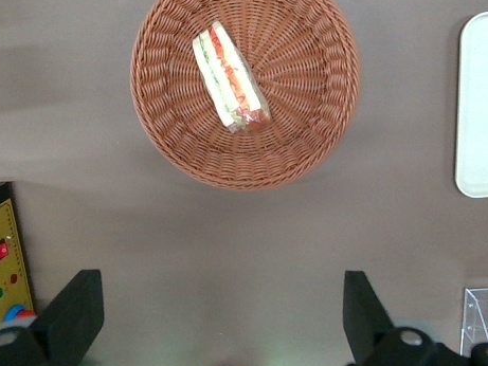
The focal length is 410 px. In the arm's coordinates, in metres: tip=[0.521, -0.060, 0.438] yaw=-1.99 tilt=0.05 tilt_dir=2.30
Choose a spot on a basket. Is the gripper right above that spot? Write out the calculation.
Basket: at (288, 28)
Where the gripper would land: (252, 118)
Offset right in the picture ≈ 0.050 m
Offset up in the picture ≈ 0.123 m
Picture right, in the arm's axes = (cos(yaw), sin(yaw)) = (cos(-1.99), sin(-1.99)) = (-0.407, -0.913)
Picture up, in the arm's axes = (-sin(yaw), cos(yaw)) = (0.913, -0.407)
Move = offset right × picture right + offset up × picture up = 0.050 × (-0.407, -0.913) + 0.123 × (0.913, -0.407) = (0.092, -0.096) m
New position = tip + move = (0.521, -0.060) + (0.092, -0.096) = (0.613, -0.156) m
Distance to move = √(0.092² + (-0.096)²) = 0.133 m
Lined up (within 0.02 m)? 0.133 ≥ 0.02, so no
